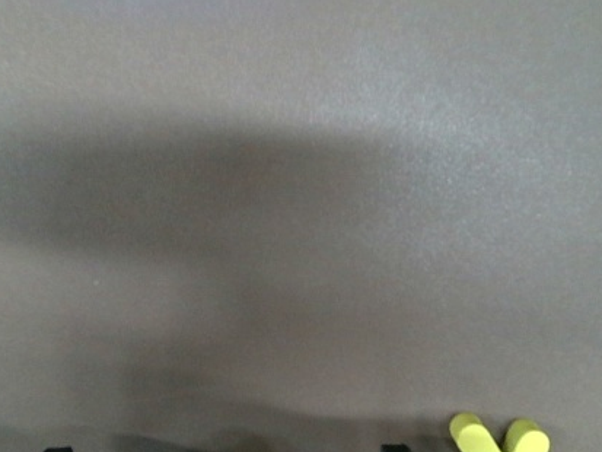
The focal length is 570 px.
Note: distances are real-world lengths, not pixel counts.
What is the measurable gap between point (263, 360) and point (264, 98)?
6.8 cm

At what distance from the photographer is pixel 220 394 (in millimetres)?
149

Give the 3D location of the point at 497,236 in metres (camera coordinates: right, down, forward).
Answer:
(0.049, 0.003, 0.145)

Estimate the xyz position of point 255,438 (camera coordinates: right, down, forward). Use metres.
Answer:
(-0.012, 0.058, 0.150)

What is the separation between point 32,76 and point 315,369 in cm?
10.5

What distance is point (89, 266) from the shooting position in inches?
5.72

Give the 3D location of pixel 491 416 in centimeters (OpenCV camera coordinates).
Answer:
(5.0, 5.0, 14.9)

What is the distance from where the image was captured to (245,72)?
14.1cm

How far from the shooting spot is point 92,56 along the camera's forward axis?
0.140 m

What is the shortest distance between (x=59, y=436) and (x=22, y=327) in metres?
0.032

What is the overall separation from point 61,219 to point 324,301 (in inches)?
2.83

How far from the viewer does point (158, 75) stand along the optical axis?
0.462 feet

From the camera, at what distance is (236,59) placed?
141 mm

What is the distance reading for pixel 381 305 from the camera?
0.480ft

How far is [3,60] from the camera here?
0.140m

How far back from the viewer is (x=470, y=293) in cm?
14.6

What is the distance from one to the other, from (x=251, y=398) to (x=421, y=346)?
0.155ft
